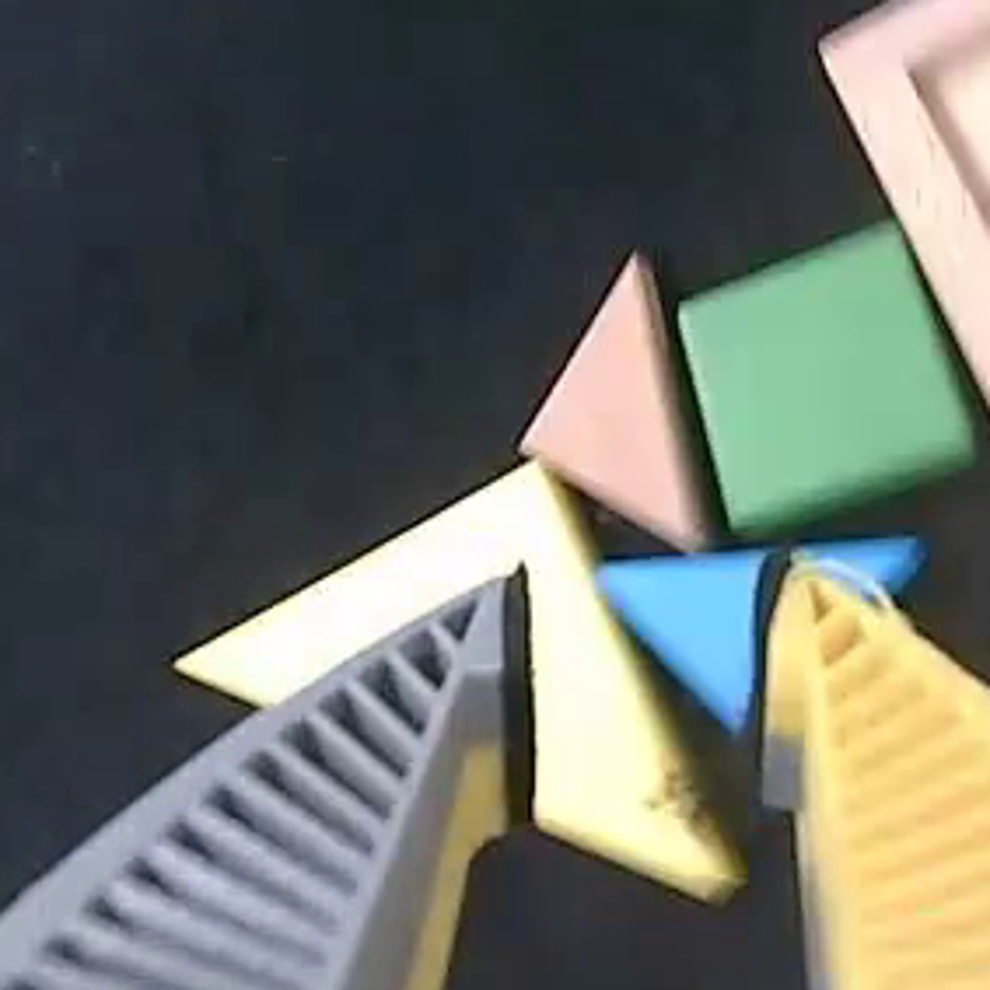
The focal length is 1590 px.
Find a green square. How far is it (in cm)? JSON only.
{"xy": [820, 376], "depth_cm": 23.0}
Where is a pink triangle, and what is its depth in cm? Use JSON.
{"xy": [620, 428], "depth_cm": 24.3}
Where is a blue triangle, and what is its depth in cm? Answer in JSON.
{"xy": [690, 620], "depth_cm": 22.8}
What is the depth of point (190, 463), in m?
0.280
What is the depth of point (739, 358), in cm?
23.6
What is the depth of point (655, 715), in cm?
22.8
